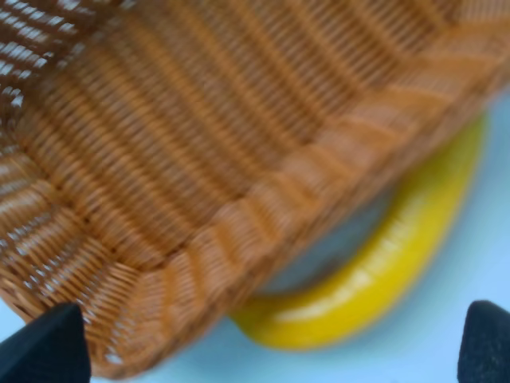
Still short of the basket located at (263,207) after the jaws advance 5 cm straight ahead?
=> Yes.
